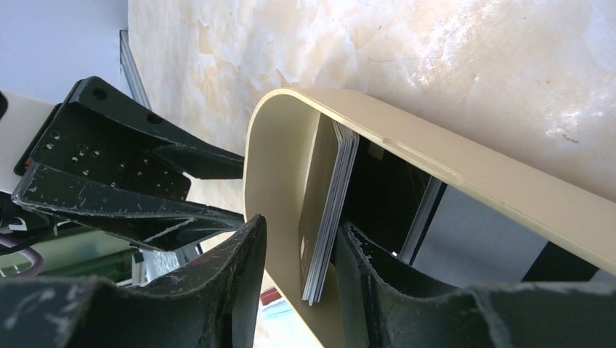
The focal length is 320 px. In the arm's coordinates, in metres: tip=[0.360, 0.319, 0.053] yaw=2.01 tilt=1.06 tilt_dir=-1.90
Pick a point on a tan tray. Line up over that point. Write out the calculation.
Tan tray: pixel (567, 214)
Where the gripper would land: (311, 216)
Gap right in the picture ≈ 0.097 m
Gap up in the picture ≈ 0.031 m
Picture right, in the arm's axes = (cos(yaw), sin(yaw)) = (cos(2.01), sin(2.01)) = (-0.425, 0.905)
Picture up, in the arm's axes = (-sin(yaw), cos(yaw)) = (-0.905, -0.425)
Move = gap right · picture right + gap up · picture up = 0.097 · (-0.425, 0.905) + 0.031 · (-0.905, -0.425) = (-0.069, 0.075) m
Goal = tip + move = (0.360, 0.319) + (-0.069, 0.075) = (0.291, 0.394) m
Length of the move = √((-0.069)² + 0.075²) = 0.102 m
Already lined up (within 0.02 m)? 0.102 ≥ 0.02, so no
